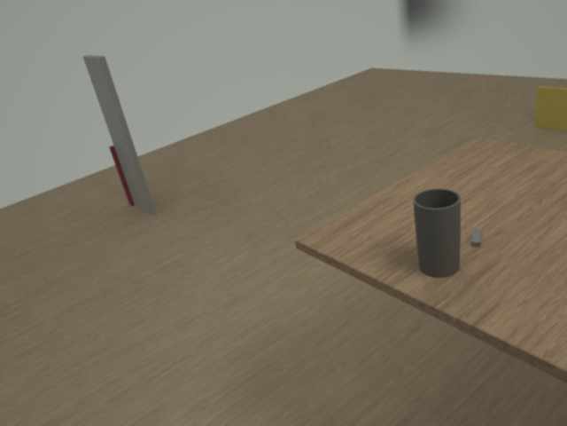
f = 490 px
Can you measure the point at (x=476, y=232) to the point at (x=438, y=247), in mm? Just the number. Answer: 209
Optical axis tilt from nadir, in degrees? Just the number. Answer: 63
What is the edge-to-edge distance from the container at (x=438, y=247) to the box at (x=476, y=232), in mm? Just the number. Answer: 68
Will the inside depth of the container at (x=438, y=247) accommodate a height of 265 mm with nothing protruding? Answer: no
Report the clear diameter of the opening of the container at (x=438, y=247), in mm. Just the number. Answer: 92
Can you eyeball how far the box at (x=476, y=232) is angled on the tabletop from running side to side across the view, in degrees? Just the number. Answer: 66
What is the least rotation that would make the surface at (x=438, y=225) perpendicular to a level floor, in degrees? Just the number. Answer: 1
